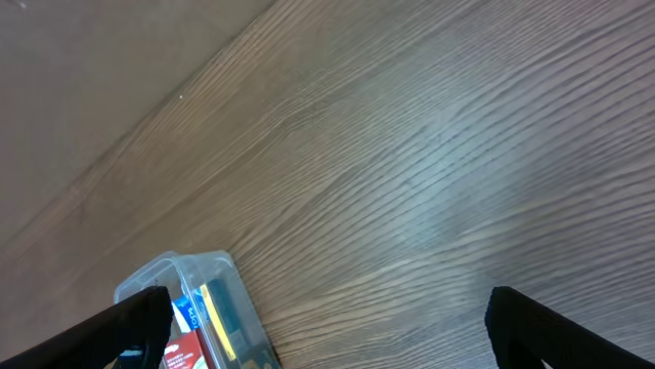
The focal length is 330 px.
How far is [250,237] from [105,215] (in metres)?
0.323

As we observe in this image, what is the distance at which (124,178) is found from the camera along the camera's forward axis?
574 millimetres

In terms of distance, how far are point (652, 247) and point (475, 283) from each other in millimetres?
146

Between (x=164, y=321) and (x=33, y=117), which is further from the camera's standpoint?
(x=33, y=117)

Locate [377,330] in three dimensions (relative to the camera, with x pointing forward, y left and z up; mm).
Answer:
(383, -61, -170)

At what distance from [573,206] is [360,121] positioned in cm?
22.8

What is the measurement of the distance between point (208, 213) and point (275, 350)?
213 millimetres

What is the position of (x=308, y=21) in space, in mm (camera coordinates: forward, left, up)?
(424, 21, 208)

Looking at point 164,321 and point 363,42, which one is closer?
point 164,321

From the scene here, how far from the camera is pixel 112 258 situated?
58.8 cm

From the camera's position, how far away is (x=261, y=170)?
0.452 meters

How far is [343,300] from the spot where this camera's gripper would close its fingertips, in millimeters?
325

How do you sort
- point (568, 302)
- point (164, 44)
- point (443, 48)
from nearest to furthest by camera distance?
point (568, 302), point (443, 48), point (164, 44)

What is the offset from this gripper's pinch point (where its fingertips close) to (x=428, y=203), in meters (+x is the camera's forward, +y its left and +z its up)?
(0.265, -0.113, 0.013)

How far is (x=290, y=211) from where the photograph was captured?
0.433 meters

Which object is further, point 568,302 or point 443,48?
point 443,48

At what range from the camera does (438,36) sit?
35.7 cm

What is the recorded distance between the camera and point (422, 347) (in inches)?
14.23

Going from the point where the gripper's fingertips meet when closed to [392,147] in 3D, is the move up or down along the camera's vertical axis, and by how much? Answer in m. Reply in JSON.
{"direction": "up", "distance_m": 0.076}

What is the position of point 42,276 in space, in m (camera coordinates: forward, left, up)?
(0.682, 0.585, -0.193)

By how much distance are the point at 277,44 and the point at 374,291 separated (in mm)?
338

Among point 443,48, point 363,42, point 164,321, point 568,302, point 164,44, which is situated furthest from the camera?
point 164,44

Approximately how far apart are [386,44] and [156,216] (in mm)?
437

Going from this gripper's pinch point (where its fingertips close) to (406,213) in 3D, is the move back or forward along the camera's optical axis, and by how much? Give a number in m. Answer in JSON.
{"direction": "forward", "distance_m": 0.275}

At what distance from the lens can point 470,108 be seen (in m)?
0.343

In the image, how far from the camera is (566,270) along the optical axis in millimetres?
306

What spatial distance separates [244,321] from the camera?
0.450 m
